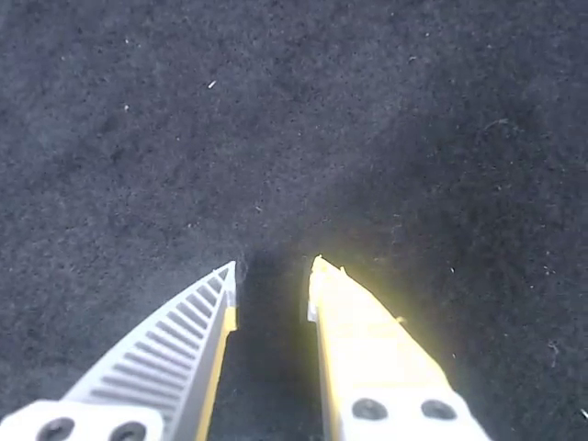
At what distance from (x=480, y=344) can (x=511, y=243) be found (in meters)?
0.035

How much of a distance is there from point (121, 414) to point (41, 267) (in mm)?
80

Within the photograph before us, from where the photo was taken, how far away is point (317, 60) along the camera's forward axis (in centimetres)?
12.8

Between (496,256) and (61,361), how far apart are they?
14.3 cm

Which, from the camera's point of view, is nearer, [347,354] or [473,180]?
[347,354]

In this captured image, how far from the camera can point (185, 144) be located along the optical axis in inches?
5.02

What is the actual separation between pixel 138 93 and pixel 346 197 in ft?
0.233

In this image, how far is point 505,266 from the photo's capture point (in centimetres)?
13.8

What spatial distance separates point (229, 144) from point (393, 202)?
0.180ft

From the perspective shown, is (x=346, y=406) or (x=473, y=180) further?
(x=473, y=180)

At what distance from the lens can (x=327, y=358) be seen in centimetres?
8.8

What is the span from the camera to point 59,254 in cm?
12.9

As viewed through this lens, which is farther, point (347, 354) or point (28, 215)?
point (28, 215)

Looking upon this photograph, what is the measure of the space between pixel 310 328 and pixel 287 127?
0.211ft

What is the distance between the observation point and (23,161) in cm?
12.7

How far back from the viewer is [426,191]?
134 mm

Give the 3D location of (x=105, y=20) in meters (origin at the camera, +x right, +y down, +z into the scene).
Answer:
(-0.053, -0.058, 0.125)

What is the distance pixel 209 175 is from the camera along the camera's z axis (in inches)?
5.06

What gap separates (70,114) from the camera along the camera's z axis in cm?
12.6

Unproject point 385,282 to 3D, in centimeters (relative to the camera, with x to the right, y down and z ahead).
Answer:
(3.3, 2.2, 13.6)

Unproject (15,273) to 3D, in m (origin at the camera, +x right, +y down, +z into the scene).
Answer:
(-0.083, 0.018, 0.129)
